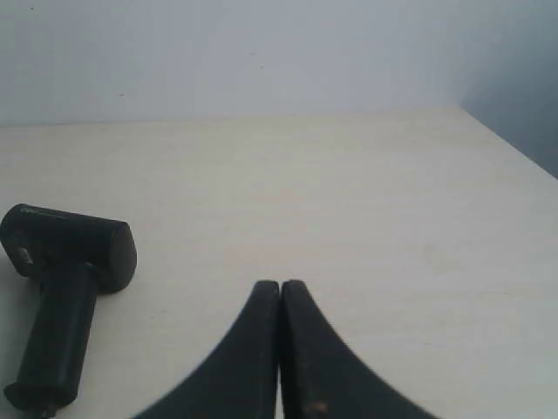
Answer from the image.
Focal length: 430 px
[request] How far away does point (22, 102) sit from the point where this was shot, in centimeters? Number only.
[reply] 60.3
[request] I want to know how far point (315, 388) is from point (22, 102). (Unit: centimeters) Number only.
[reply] 66.3
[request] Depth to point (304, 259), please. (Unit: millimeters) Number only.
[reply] 401
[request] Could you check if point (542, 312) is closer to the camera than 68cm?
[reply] yes
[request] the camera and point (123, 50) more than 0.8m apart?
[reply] no
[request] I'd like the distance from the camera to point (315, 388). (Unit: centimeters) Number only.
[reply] 6.9
